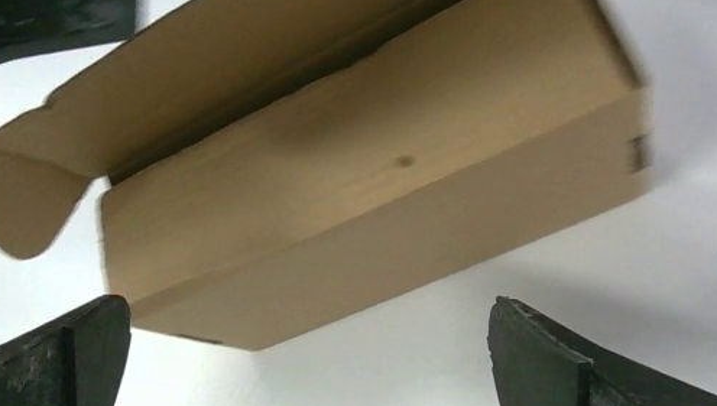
range to the point at [6, 392] (millimetres): 92
lens-to-point at [386, 252] distance (millimetres): 217
the point at [607, 166] z distance from camera (millimetres): 206
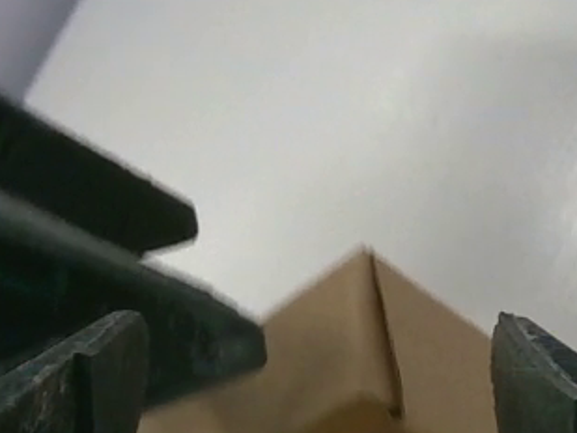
range to the point at [92, 21] (millimetres): 622
lens-to-point at [12, 8] distance (millimetres): 668
the point at [88, 183] z distance from camera (millimetres): 244
